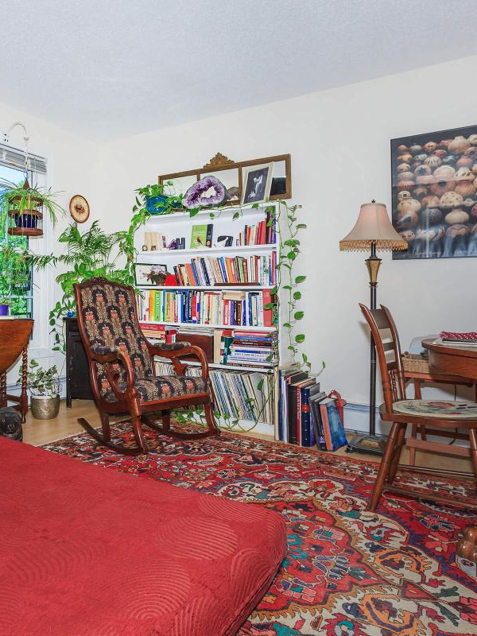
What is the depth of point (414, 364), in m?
2.547
